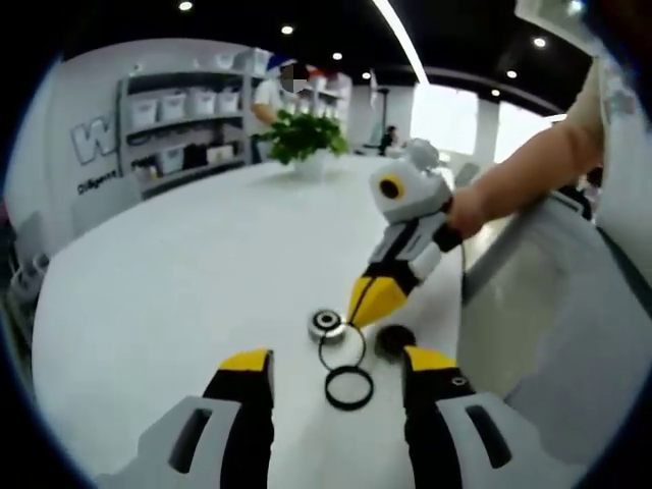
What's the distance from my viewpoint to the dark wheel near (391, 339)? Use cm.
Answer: It's roughly 20.1 centimeters from the lens.
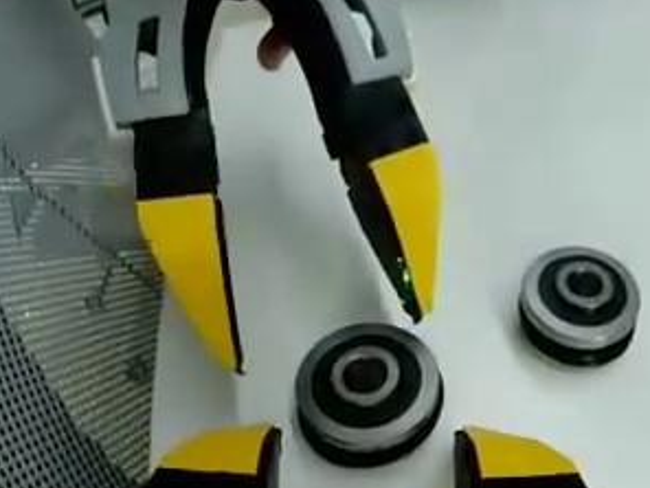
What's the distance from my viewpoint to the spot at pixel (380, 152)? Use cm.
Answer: It's roughly 12.3 centimeters from the lens.
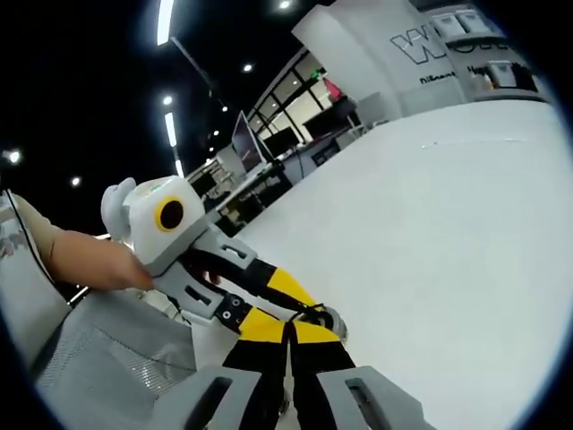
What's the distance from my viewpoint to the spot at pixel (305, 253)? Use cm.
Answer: It's roughly 26.4 centimeters from the lens.
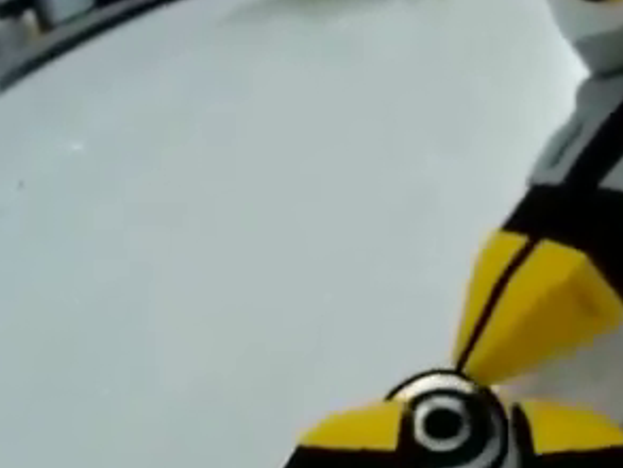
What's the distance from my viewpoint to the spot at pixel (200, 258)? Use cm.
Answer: It's roughly 25.6 centimeters from the lens.
